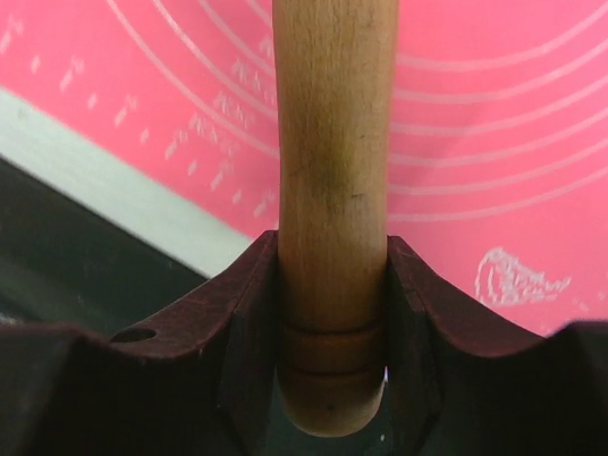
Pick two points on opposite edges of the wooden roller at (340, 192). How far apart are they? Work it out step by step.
Real span ≈ 2.5 cm
Edges: (280, 192), (386, 192)
Span in the image = 386 - 280 = 106 px
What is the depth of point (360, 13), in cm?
10.3
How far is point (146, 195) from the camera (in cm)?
17.7
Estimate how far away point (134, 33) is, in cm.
15.1
